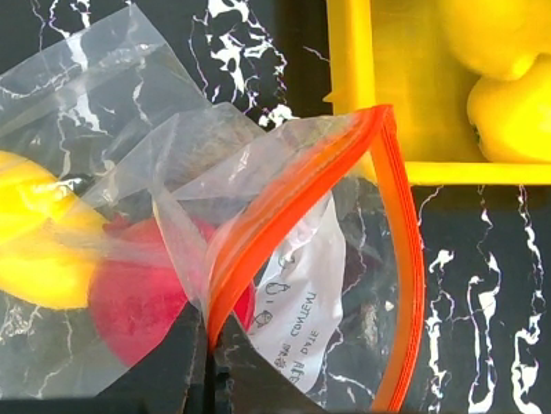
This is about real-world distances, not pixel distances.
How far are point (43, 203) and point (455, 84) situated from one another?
0.300 metres

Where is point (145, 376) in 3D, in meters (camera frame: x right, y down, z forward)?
(-0.023, 0.030, 0.090)

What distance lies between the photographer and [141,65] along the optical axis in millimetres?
337

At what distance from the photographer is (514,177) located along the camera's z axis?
0.343 m

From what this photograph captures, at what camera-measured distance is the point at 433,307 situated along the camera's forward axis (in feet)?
1.251

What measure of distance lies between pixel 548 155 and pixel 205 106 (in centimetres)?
21.7

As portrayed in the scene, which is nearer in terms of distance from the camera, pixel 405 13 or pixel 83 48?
pixel 83 48

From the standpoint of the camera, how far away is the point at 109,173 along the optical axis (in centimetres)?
29.8

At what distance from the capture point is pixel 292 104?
36.8cm

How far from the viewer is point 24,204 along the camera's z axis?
25.3cm

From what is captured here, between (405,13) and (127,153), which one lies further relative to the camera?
(405,13)

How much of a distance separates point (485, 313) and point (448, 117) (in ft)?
0.467

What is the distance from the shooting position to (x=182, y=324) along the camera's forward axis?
124 millimetres

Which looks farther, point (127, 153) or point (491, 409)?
point (491, 409)

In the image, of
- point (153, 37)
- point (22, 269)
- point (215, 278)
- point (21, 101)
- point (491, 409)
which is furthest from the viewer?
point (491, 409)

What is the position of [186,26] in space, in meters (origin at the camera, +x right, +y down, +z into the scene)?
(-0.058, -0.115, 0.351)

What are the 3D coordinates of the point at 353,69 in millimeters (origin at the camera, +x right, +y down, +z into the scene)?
(43, -77, 319)

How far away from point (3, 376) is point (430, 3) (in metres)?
0.381

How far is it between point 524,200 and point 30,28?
0.362 m

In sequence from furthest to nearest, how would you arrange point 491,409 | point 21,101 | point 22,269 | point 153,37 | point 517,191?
point 517,191
point 491,409
point 153,37
point 21,101
point 22,269

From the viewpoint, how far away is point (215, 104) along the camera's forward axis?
34.7cm

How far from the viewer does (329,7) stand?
0.375m

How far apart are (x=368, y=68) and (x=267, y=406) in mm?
266
